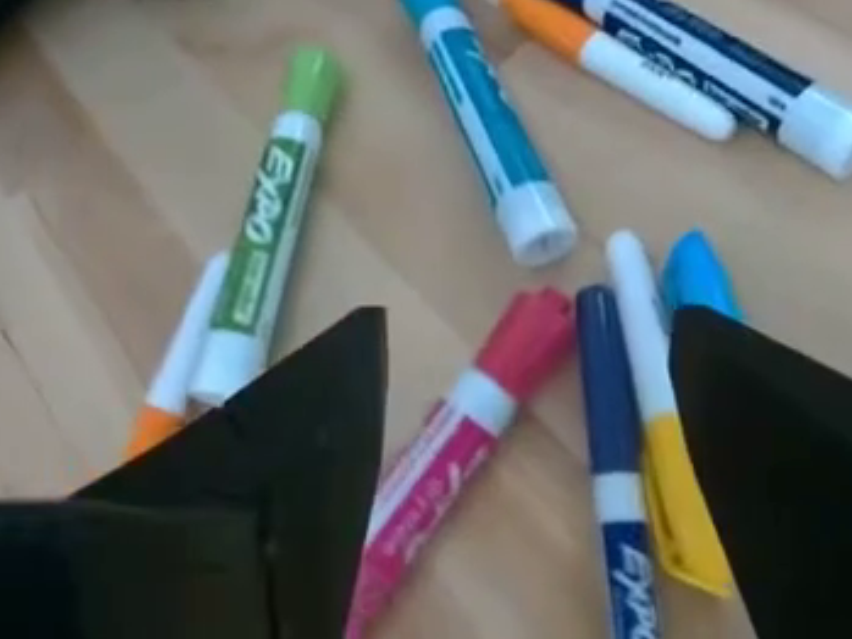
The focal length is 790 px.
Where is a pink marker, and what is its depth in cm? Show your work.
Pixel: (526, 349)
Edge pixels: (417, 439), (468, 476)
Size in the image = sqrt((468 - 417)^2 + (476 - 439)^2) = 63 px
True size ≈ 1.5 cm
Distance from the camera = focal length * true size / size in the image = 790 * 1.5 / 63 = 18.8 cm
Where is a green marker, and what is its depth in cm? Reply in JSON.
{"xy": [233, 362], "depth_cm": 21.6}
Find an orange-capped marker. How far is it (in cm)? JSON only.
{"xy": [650, 81], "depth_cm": 22.5}
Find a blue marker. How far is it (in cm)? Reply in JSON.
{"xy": [538, 225], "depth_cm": 20.7}
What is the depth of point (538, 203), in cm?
20.9
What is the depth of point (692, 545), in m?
0.17
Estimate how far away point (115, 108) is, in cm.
30.2
